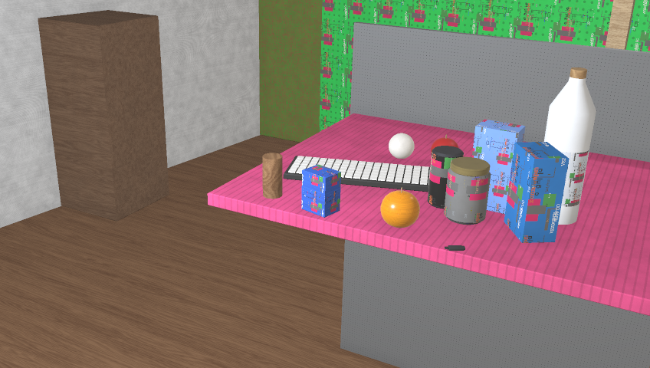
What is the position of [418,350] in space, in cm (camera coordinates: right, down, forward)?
(31.4, 55.8, 230.3)

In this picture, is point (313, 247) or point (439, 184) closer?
point (439, 184)

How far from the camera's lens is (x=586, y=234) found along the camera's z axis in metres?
1.363

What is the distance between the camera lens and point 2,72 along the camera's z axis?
311.0 centimetres

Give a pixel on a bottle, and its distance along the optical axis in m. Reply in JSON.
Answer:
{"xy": [572, 137], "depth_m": 1.333}

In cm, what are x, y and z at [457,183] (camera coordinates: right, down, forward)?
(26.2, -0.1, 136.1)

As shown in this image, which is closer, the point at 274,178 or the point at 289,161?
the point at 274,178

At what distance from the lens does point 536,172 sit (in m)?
1.265

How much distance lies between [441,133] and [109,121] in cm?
183.2

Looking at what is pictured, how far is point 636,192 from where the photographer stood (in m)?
1.576

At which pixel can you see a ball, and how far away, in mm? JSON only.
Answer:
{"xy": [401, 146], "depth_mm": 1710}

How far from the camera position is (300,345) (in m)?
2.467

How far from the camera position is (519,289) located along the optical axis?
206.2 cm

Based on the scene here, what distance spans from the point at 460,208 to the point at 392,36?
783 mm

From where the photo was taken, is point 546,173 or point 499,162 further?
point 499,162

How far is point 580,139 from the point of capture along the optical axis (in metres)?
1.335

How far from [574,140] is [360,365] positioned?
4.278 ft

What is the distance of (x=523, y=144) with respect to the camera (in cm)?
133.0

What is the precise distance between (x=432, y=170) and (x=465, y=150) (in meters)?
0.410
